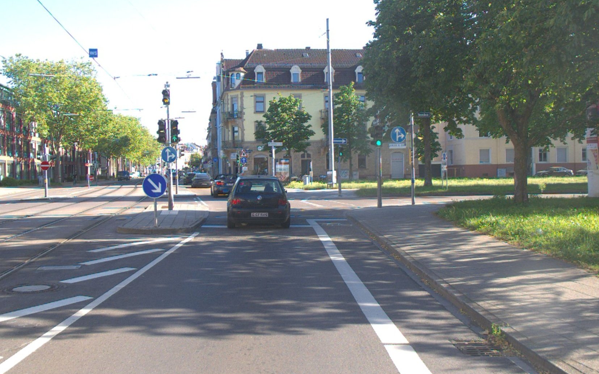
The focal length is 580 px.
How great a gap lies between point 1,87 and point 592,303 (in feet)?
281

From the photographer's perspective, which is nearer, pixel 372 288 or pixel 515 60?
pixel 372 288

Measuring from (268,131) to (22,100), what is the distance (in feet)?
101

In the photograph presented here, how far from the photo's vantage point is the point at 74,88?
78015 mm

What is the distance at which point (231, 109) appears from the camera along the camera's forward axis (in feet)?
245

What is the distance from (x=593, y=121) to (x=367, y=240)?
10.9 metres

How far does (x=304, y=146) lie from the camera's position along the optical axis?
2457 inches

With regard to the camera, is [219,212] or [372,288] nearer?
[372,288]

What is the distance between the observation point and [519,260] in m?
9.08

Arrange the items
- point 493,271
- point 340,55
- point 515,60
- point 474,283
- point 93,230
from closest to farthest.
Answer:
point 474,283 < point 493,271 < point 515,60 < point 93,230 < point 340,55

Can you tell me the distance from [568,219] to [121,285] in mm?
10194

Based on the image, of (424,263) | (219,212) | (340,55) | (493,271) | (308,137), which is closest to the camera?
(493,271)

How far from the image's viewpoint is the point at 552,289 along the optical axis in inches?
279

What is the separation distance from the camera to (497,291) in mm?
7176

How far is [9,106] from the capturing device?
77026mm

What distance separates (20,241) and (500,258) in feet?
32.8

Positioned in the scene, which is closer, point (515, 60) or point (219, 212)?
point (515, 60)

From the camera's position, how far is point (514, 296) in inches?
270

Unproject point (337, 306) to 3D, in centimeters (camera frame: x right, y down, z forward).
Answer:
(44, 132, 682)

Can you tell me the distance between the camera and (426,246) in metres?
11.1

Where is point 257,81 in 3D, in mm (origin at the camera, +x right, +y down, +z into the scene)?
(-5258, -12721, 73739)

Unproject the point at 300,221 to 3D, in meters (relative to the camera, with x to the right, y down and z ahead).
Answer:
(0.03, 0.99, 17.71)

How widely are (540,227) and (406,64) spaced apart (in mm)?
9660
